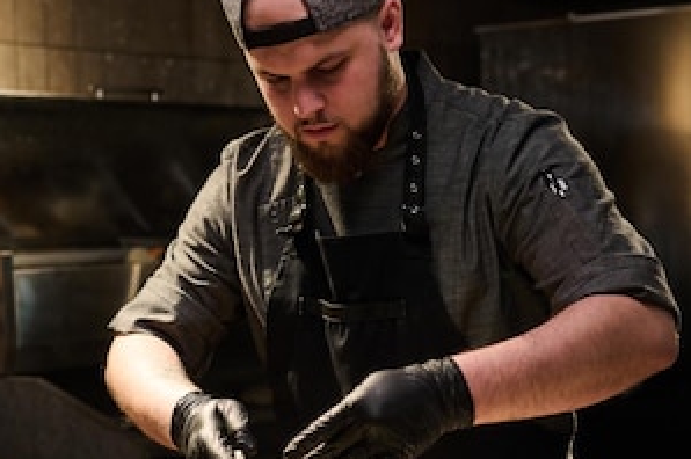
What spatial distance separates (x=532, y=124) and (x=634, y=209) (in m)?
2.58

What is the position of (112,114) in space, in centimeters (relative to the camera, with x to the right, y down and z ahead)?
(-69, -34, 440)

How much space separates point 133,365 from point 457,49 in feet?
12.1

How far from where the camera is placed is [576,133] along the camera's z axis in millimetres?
4836

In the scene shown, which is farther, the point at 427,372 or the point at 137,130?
the point at 137,130

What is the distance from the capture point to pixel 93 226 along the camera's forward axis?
443 cm

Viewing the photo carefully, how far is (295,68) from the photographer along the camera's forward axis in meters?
2.08

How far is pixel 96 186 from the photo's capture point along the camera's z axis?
4431 millimetres

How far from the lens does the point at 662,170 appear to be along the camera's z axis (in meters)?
4.59

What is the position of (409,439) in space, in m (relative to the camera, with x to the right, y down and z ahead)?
(0.08, 0.25, 1.71)

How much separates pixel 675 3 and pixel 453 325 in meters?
3.91

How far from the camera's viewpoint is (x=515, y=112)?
7.21 ft

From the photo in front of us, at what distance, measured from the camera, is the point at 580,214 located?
6.69ft

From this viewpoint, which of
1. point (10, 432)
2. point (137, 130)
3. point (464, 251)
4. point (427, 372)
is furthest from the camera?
point (137, 130)

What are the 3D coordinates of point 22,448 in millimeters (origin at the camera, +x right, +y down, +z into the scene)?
(-816, 556, 3693)

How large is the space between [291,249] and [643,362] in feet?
1.96

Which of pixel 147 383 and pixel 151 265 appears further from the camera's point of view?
pixel 151 265

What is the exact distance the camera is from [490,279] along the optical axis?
2.15 meters

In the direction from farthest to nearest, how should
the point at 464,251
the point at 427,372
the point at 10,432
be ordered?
the point at 10,432 → the point at 464,251 → the point at 427,372

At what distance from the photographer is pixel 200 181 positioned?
4.71 meters

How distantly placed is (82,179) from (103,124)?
0.58ft

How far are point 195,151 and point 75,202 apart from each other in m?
0.47
